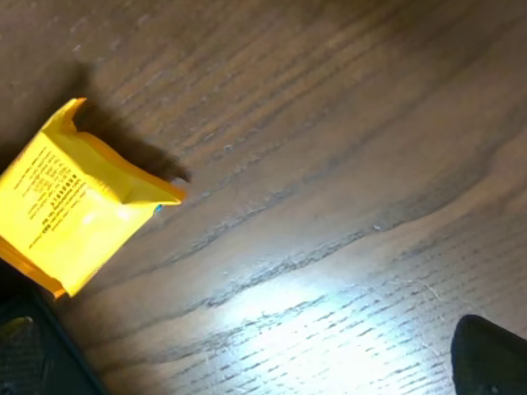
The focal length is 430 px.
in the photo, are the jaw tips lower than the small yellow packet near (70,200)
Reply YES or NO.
YES
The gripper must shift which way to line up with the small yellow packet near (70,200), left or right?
Left
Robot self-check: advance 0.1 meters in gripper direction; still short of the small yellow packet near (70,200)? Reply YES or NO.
NO
